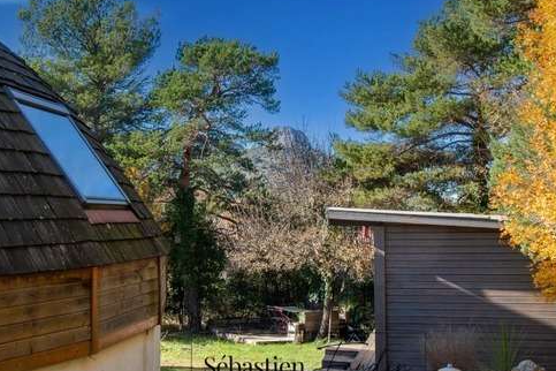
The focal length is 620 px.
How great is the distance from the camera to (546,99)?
9288 mm

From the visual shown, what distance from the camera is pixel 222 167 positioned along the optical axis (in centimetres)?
2228

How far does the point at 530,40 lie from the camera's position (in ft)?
32.1

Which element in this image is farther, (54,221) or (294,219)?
(294,219)

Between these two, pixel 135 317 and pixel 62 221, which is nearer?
pixel 62 221

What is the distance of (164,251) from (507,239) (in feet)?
20.8

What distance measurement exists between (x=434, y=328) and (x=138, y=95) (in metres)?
15.4

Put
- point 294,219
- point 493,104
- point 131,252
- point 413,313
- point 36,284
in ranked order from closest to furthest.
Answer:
point 36,284 < point 131,252 < point 413,313 < point 493,104 < point 294,219

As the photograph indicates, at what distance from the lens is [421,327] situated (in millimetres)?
11262

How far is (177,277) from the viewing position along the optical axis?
66.0 ft

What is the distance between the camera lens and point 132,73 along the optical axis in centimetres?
2332

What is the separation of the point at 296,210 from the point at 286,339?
14.7ft

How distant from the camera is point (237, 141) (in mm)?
22322

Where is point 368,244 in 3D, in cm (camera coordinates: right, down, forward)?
(280, 182, 1885)

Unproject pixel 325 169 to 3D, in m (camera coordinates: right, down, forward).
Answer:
(1.70, -0.55, 22.11)

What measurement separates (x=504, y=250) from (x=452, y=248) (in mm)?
921

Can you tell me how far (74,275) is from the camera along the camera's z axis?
19.1 ft

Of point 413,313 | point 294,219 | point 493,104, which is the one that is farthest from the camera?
point 294,219

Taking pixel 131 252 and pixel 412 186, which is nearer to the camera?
pixel 131 252

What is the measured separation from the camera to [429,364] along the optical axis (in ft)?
33.6

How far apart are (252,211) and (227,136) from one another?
288 centimetres

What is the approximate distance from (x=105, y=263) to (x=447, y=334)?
21.7 ft

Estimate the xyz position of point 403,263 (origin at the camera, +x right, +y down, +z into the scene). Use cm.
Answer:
(235, 145, 1144)
